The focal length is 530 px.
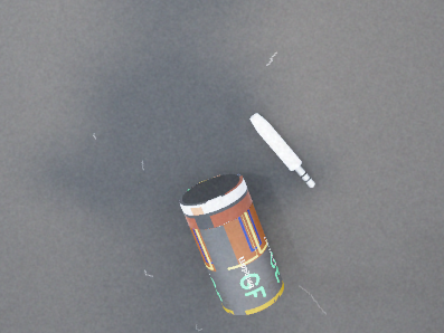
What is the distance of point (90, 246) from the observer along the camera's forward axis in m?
0.281

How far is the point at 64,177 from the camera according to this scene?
270mm

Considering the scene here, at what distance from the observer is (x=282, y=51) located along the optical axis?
0.252 meters

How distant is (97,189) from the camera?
0.892 ft

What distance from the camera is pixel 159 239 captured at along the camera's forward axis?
28.1 cm

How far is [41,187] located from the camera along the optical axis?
0.890ft

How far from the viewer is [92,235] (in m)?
0.279

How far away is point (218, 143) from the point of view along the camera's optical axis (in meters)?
0.265

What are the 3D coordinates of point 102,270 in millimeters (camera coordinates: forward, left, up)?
(286, 65, -56)

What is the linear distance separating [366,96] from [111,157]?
0.428 ft

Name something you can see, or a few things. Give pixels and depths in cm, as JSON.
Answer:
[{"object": "battery", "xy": [233, 243], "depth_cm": 24.6}, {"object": "plug", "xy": [280, 148], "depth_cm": 25.9}]

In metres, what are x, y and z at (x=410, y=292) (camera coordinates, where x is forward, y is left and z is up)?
(0.292, -0.102, -0.068)
